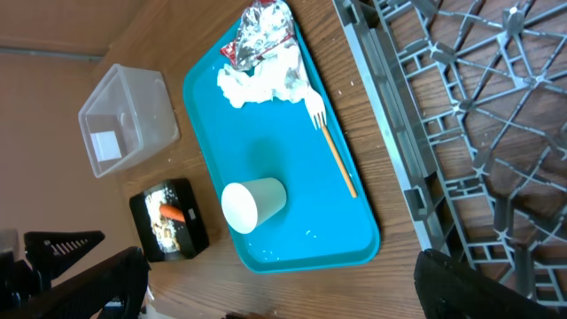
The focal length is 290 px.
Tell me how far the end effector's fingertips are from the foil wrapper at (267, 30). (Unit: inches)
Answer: 15.4 inches
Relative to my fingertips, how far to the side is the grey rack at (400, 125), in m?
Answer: right by 0.116 meters
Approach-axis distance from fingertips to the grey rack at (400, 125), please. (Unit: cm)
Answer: 19.8 centimeters
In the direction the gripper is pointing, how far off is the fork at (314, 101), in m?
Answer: 0.323 meters
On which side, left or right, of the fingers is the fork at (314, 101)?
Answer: right
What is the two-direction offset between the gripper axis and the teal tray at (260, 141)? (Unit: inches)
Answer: left by 1.5 inches / down by 4.2 inches
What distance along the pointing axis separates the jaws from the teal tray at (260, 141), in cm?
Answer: 38.5 centimeters
